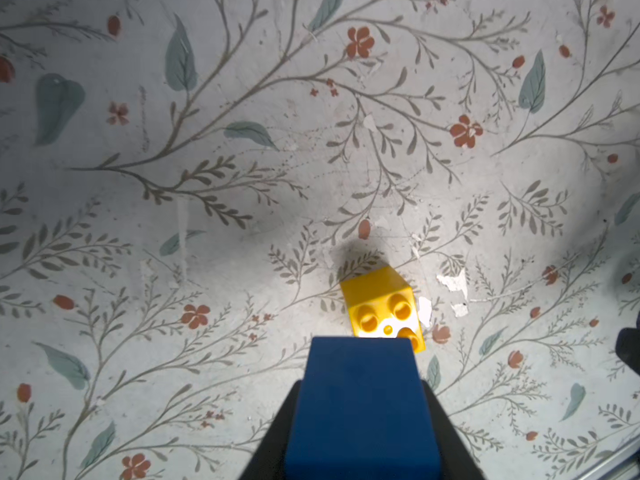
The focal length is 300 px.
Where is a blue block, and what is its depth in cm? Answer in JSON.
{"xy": [362, 445], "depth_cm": 6.2}
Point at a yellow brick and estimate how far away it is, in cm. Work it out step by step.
Location: (377, 293)
Endpoints: (351, 323), (415, 305)
Apparent span = √((415 - 351)² + (323 - 305)²) = 66 px
Real span ≈ 3.1 cm
Depth = focal length × real span / apparent span = 300 × 3.1 / 66 = 14.1 cm
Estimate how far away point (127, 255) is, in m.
0.154
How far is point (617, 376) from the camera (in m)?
0.216
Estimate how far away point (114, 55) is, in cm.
14.3
